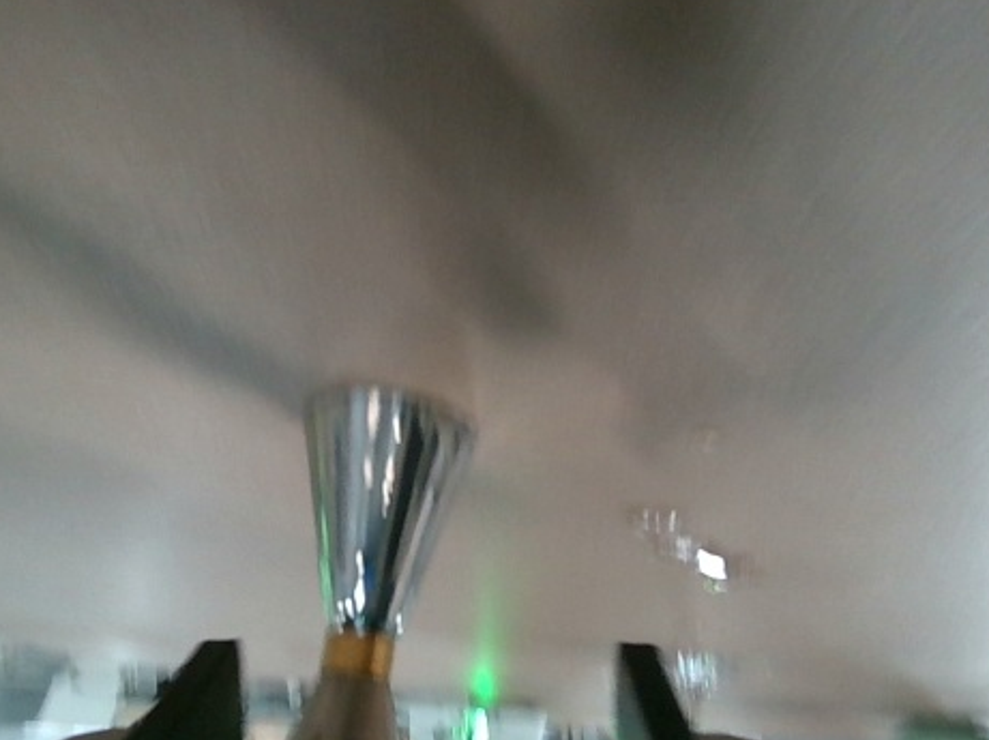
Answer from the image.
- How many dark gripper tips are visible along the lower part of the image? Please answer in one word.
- Two
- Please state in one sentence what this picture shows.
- The picture shows a shiny, flared metal object with a gold-coloured band, standing on a greyish surface between two dark gripper tips.
- how much further does the gripper need to advance to be level with the flared spout at (376, 490)
[centimeters]
- about 1.7 centimetres
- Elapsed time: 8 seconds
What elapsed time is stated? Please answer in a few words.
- 8 seconds
- what sideways move puts the gripper in line with the flared spout at (376, 490)? [centimeters]
- left 1.2 centimetres
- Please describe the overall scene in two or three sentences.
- A blurry close-up view shows a reflective silver piece that widens towards the top, with a gold-coloured band beneath it, against a dull grey-brown surface. Dark gripper tips appear along the lower edge, and a bright green light glows between them. Soft shadows and a few bright glints are visible on the surface, while the background at the bottom is indistinct.
